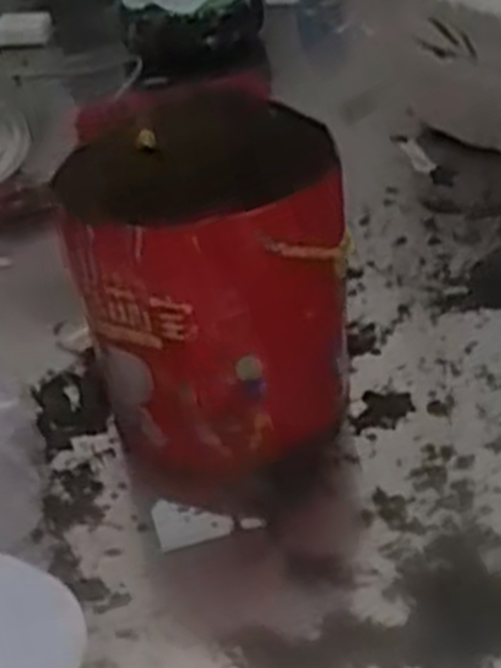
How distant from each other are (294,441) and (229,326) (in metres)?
0.11

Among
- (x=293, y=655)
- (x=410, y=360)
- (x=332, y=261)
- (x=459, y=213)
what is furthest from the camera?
(x=459, y=213)

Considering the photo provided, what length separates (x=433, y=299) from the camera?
2.730 ft

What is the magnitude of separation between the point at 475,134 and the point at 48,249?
38.3 cm

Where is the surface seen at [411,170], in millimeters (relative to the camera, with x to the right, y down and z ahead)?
(139, -140, 975)

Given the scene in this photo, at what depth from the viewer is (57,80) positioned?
4.059ft

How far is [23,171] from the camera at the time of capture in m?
1.02

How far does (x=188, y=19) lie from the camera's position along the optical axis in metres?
1.19

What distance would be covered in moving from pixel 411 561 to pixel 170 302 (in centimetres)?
20.4

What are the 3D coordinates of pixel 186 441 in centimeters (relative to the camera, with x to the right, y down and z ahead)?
(-4.0, 6.7, 69.9)

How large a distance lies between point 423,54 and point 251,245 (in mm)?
484

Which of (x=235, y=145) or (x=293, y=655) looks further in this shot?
(x=235, y=145)

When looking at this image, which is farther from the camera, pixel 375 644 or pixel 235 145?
pixel 235 145

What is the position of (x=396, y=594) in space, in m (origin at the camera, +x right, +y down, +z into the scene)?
(0.082, 0.146, 0.621)

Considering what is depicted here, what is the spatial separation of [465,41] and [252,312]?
42.7 cm

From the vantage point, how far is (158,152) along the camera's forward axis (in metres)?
0.73

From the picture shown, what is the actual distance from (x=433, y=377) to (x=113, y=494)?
233mm

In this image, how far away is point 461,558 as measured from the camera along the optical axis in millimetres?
640

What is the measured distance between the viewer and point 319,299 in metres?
0.67

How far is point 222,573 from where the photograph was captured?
2.124ft

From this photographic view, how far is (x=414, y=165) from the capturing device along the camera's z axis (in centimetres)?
98.2

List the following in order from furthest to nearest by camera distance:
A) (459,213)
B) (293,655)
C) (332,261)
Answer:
(459,213) > (332,261) > (293,655)

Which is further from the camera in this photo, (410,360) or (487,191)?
(487,191)
